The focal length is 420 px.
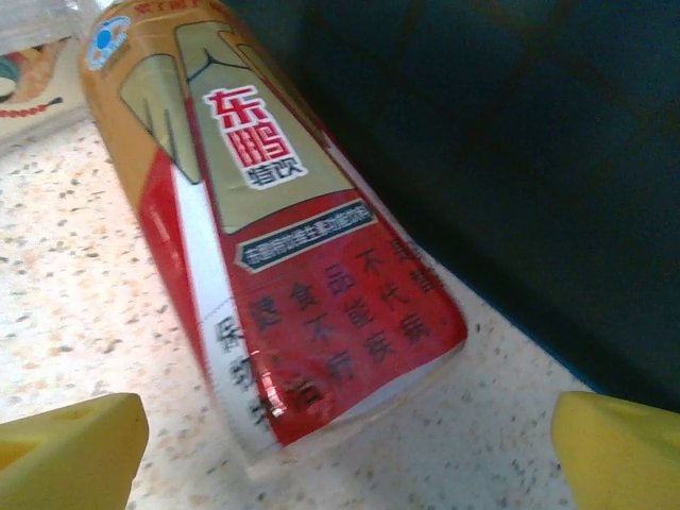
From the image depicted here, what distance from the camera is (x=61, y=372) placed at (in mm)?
132

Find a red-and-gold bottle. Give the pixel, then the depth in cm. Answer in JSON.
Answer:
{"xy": [286, 243], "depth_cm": 9.5}

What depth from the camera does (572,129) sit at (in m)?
0.121

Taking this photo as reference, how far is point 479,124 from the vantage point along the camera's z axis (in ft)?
0.455

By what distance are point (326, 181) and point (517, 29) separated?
0.068m

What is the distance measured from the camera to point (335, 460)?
13.7 cm

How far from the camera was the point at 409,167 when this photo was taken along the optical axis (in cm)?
17.1

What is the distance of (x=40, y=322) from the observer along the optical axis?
13.8 centimetres

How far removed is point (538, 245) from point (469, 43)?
0.077 m

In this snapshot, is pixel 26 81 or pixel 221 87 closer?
pixel 221 87

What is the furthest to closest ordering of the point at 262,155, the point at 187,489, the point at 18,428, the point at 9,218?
the point at 9,218 → the point at 187,489 → the point at 262,155 → the point at 18,428

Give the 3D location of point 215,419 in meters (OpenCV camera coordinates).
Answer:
(-0.041, 0.052, 0.136)

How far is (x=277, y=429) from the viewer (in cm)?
8.1

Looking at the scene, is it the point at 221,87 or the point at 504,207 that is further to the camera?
the point at 504,207

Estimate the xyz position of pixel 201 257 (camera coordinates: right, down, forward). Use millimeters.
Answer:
(-32, 0, 93)

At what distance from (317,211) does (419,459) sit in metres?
0.097

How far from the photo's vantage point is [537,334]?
17.7 cm

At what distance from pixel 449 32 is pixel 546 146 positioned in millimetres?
46

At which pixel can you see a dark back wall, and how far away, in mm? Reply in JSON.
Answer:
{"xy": [510, 128], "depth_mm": 133}
